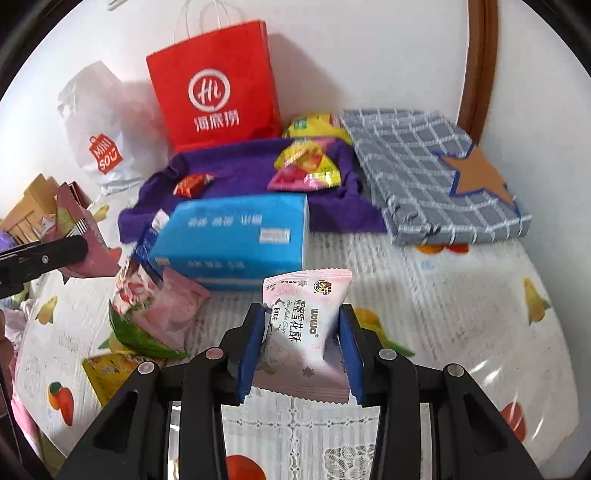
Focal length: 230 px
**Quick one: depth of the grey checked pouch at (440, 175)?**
about 308 millimeters

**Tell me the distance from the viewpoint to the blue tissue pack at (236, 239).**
about 195 millimeters

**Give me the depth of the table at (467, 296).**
about 191 millimeters

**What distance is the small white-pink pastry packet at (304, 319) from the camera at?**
about 104 millimeters

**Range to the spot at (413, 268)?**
about 225 millimeters

